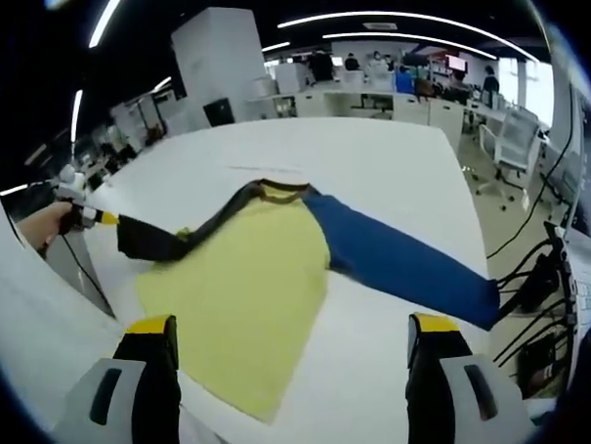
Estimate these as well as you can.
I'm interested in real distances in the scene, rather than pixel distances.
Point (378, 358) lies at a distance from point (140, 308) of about 41.3 cm.
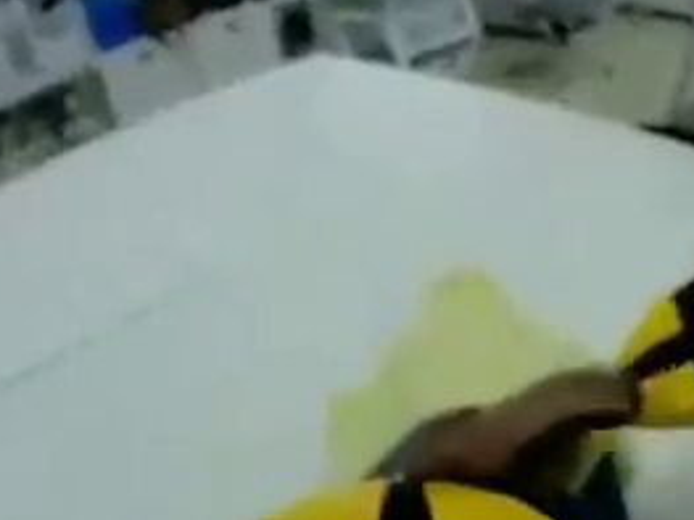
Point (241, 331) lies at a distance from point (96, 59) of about 202.2 cm.
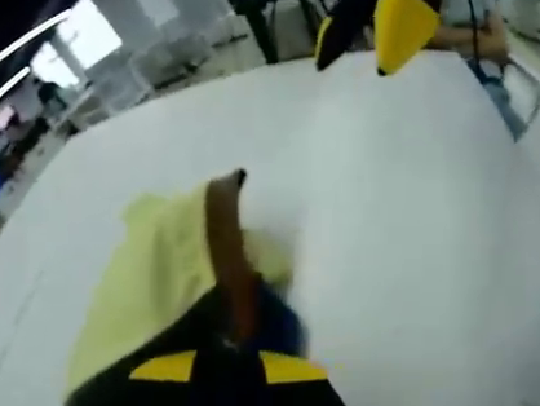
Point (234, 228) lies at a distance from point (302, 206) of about 7.8 cm.
